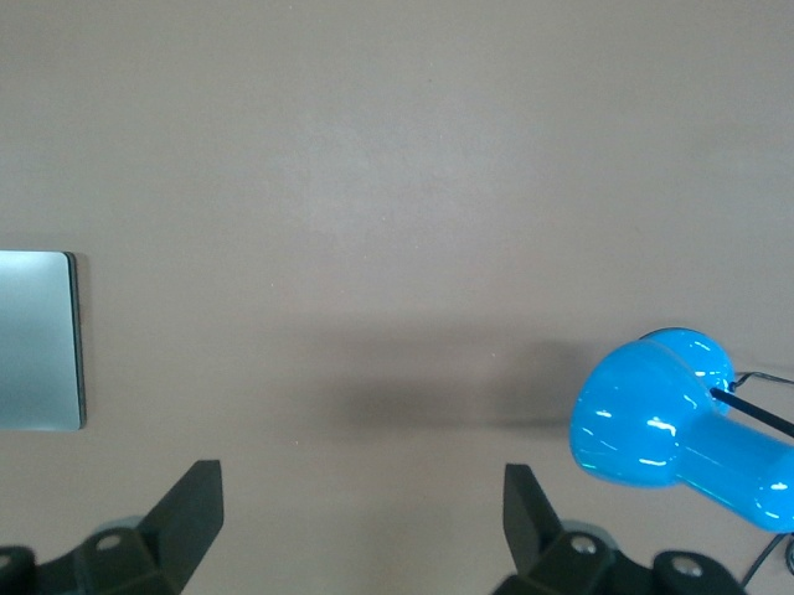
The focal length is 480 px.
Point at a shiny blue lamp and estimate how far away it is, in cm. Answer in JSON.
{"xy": [664, 423], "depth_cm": 32.8}
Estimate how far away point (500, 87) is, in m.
0.525
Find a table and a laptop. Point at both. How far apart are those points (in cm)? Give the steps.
Table: pixel (372, 163), depth ≈ 53.5 cm
Laptop: pixel (37, 341), depth ≈ 55.0 cm
Difference in the image plane ≈ 43.8 cm
Depth difference = 55.0 − 53.5 = 1.5 cm
Distance = √(difference in the image plane² + depth difference²) = √(43.8² + 1.5²) = 43.8 cm
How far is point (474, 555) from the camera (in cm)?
59.5
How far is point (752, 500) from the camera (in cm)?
28.3
